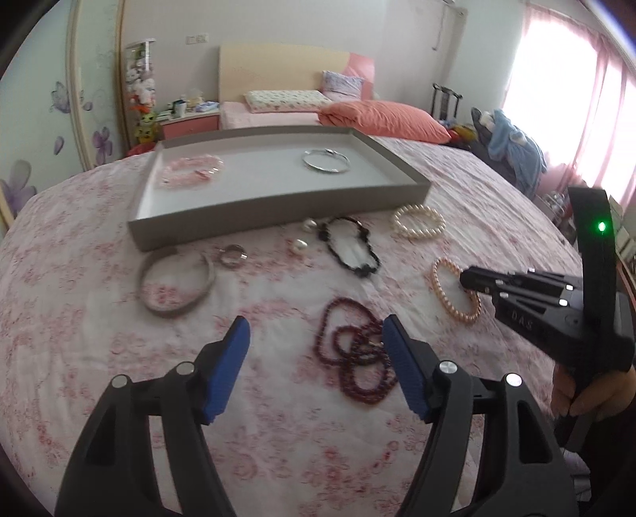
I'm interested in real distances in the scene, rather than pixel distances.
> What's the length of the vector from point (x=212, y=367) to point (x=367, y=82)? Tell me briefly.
Roughly 103.7 inches in a straight line.
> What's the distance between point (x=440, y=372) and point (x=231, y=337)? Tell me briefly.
It comes to 3.2 inches.
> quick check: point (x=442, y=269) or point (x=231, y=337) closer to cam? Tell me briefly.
Point (x=231, y=337) is nearer the lens.
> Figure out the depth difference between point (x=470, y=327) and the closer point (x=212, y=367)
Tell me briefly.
That's about 3.8 inches.
